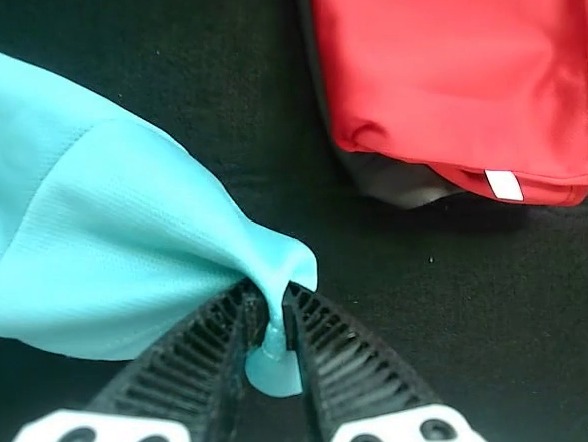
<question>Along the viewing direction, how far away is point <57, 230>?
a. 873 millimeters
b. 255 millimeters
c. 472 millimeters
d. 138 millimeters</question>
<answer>d</answer>
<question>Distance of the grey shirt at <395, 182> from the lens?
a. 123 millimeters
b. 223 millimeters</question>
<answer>b</answer>
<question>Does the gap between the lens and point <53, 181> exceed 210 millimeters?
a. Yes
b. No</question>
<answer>b</answer>
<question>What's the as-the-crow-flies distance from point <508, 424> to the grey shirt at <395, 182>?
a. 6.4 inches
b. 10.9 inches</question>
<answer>a</answer>
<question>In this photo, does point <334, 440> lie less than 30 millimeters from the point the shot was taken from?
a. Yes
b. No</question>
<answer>b</answer>
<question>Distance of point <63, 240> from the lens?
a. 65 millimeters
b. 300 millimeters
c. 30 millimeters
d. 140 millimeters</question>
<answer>d</answer>
